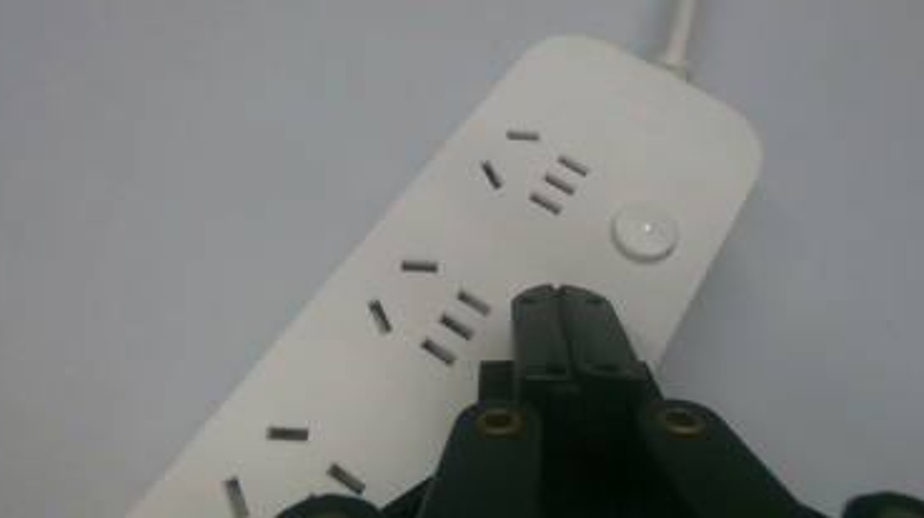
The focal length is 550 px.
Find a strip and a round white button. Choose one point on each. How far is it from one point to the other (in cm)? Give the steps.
Strip: pixel (379, 339), depth ≈ 10.9 cm
Round white button: pixel (644, 233), depth ≈ 11.9 cm
Difference across the image ≈ 6.0 cm
Depth difference = 11.9 - 10.9 = 1.0 cm
Total distance = sqrt(difference across the image^2 + depth difference^2) = sqrt(6.0^2 + 1.0^2) = 6.1 cm
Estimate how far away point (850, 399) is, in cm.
14.2
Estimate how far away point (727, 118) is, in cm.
13.4
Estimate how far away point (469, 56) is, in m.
0.179
